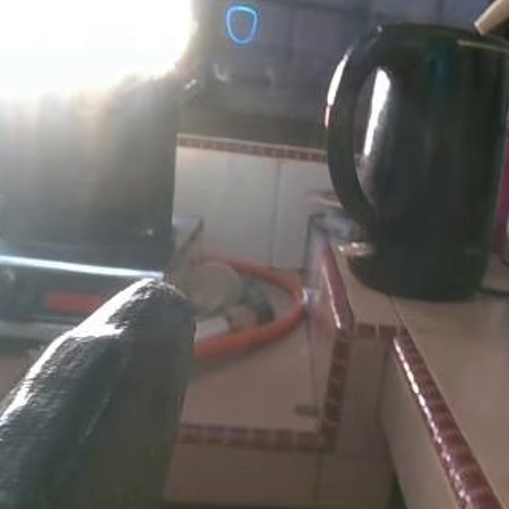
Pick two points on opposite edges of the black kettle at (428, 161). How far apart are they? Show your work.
Physical size ~ 17.0 cm
Endpoints: (326, 154), (499, 167)
Apparent size = sqrt((499 - 326)**2 + (167 - 154)**2) = 173 px
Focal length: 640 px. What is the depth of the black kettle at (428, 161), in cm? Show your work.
Distance from the camera = focal length * physical size / apparent size = 640 * 17.0 / 173 = 62.9 cm
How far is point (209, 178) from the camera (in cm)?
100.6
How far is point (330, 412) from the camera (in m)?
0.540
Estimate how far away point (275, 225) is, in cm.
102.8
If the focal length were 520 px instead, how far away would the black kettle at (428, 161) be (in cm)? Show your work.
Distance from the camera = focal length * physical size / apparent size = 520 * 17.0 / 173 = 51.1 cm
